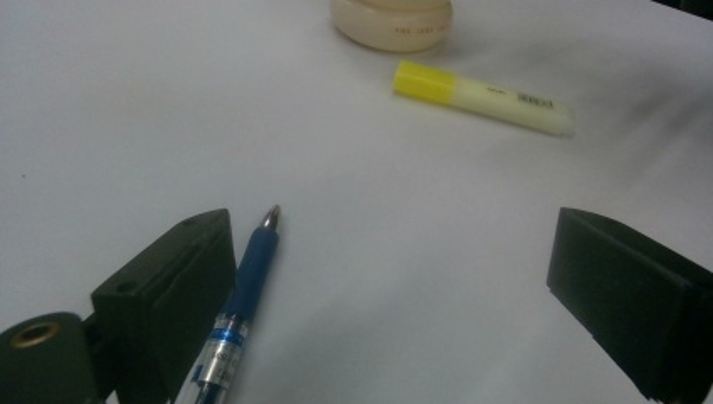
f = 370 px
the yellow highlighter at pixel (426, 83) to the pen at pixel (216, 367) straight line (inches): 8.0
the yellow highlighter longest visible dimension (inches): 4.7
the yellow highlighter breadth (inches): 0.8
